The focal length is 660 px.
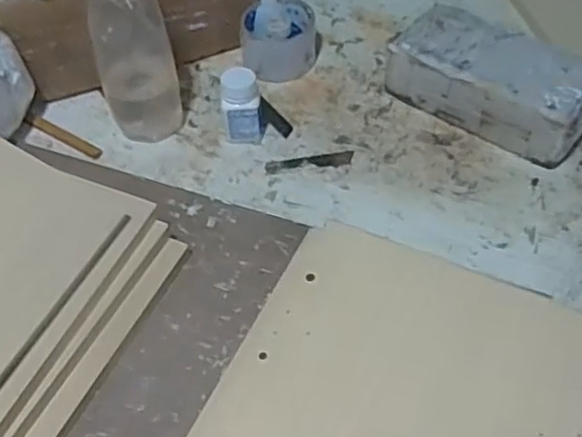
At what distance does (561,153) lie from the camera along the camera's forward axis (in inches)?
25.89

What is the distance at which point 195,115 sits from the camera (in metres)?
0.74

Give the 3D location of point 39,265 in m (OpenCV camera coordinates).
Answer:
(-0.198, 0.037, 0.516)

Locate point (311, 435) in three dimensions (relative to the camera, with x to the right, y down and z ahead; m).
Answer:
(0.011, 0.121, 0.363)

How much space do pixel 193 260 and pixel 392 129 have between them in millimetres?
266

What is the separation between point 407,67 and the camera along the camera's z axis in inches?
27.81

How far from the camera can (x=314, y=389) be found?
0.38 m

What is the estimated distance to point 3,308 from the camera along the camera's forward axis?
1.645 ft

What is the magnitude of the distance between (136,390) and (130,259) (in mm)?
112

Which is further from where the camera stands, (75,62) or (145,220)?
(75,62)

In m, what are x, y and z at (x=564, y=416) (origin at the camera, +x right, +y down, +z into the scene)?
(0.152, 0.110, 0.365)

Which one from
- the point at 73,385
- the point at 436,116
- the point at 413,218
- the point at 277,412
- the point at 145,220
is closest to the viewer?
the point at 277,412

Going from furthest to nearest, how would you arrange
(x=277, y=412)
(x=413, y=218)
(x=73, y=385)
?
(x=413, y=218)
(x=73, y=385)
(x=277, y=412)

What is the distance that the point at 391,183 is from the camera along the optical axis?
66.6 cm

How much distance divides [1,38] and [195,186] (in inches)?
9.56

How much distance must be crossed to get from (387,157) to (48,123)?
0.38m

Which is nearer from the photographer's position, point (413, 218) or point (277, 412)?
point (277, 412)

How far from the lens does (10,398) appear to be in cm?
46.9

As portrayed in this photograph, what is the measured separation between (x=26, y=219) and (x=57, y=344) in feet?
0.33

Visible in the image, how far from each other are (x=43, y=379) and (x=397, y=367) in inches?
10.65

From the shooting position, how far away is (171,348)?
53.7cm

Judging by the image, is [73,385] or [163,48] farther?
[163,48]

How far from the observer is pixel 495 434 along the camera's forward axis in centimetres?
36.1
